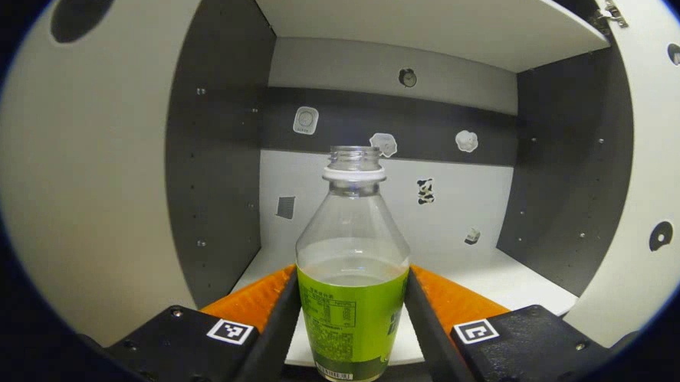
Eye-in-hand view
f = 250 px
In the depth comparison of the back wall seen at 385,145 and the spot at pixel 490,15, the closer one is the spot at pixel 490,15.
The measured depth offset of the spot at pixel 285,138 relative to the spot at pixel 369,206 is 25.5 centimetres.
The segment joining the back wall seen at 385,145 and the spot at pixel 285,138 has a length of 16.0 centimetres.
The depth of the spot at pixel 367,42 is 33.6 centimetres.
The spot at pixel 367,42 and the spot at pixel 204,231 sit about 39.1 centimetres from each other.
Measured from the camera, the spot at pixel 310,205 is 39.8 centimetres away.
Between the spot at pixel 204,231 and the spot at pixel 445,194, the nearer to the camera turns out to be the spot at pixel 204,231.
